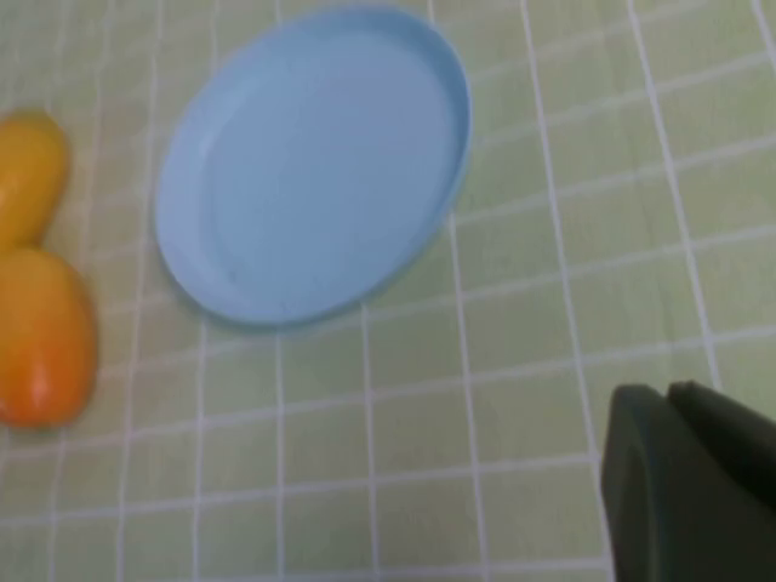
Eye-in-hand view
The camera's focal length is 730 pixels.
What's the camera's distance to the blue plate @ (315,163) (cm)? It's about 41.4 cm away.
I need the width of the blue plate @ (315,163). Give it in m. My estimate is 0.195 m.
